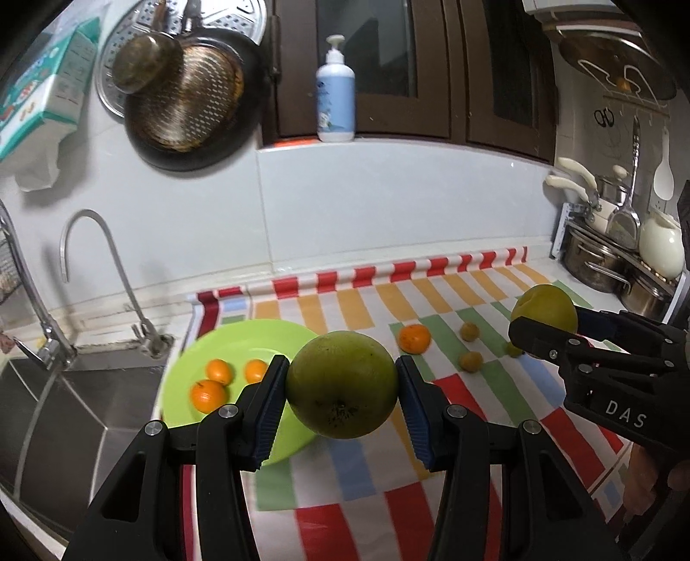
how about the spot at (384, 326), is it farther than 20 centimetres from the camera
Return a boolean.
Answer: true
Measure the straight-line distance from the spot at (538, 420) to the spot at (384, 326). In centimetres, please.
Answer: 25.4 centimetres
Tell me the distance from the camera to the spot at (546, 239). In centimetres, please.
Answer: 56.0 centimetres
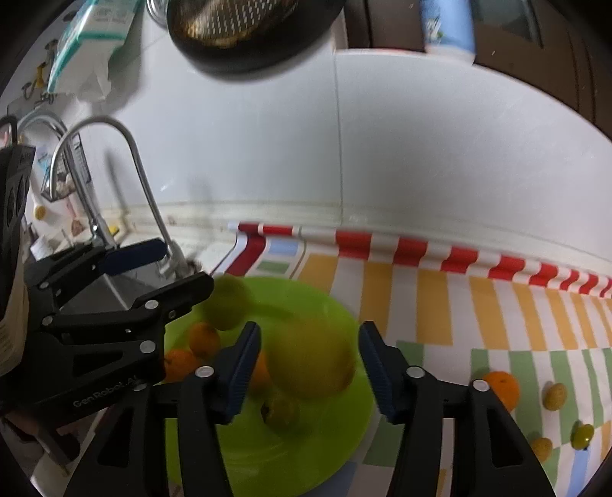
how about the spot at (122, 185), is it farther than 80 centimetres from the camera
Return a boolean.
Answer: false
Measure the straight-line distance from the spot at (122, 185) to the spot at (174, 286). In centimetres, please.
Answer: 47.9 centimetres
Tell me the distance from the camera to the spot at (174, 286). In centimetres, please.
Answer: 11.3 centimetres
